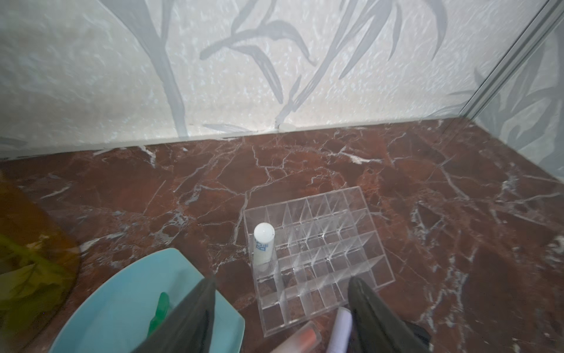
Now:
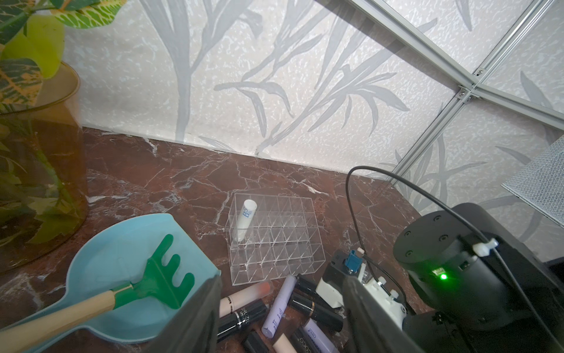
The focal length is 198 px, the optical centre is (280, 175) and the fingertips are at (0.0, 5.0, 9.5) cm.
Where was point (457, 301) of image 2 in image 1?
out of view
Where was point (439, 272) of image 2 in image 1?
out of view
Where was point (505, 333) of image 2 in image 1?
out of view
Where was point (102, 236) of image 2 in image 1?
[91, 302]
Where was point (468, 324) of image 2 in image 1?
out of view
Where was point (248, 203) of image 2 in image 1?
[262, 231]
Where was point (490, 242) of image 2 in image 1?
out of view
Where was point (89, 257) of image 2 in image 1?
[79, 337]
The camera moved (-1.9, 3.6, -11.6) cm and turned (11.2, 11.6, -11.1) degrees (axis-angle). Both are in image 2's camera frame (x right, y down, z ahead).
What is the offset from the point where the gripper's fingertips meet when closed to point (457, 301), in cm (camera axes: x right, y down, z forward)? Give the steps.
Match in image 1: out of view, so can't triangulate
Estimated depth ≈ 13.5 cm
Right of the camera ≈ 12.1 cm
Down from the camera ≈ 8.1 cm
Offset = (right, down, depth) - fingertips = (12.1, 8.1, 13.5) - (0.0, 5.0, 9.5) = (12.1, 3.1, 4.0) cm
Is that point where the fingertips would close? no
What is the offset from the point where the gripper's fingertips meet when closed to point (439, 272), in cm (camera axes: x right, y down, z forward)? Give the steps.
Match in image 1: out of view, so can't triangulate
Estimated depth ≈ 13.5 cm
Right of the camera ≈ 10.8 cm
Down from the camera ≈ 6.2 cm
Offset = (right, down, depth) - fingertips = (10.8, 6.2, 13.5) - (0.0, 5.0, 9.5) = (10.8, 1.2, 4.0) cm
Is that point where the fingertips would close? no
